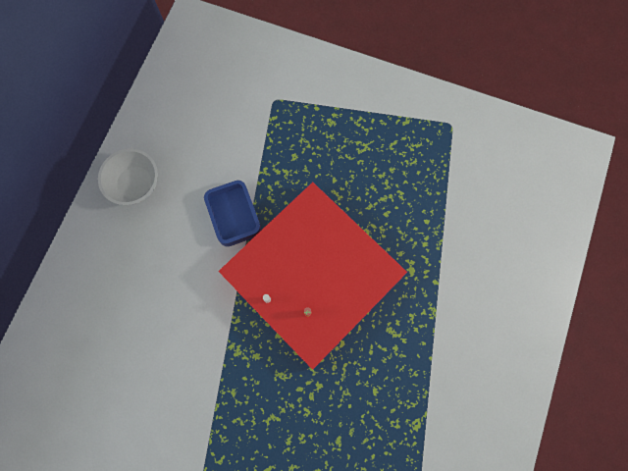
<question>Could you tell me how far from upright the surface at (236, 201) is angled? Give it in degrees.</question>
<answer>90°</answer>
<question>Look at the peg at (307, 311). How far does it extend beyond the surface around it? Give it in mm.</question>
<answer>33 millimeters</answer>
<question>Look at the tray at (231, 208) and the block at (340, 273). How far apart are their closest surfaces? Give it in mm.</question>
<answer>8 millimeters</answer>
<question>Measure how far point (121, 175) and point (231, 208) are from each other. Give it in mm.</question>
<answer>199 millimeters</answer>
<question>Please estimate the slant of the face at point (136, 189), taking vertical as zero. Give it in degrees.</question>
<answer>90°</answer>
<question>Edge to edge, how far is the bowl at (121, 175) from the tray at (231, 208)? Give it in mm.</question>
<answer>80 millimeters</answer>
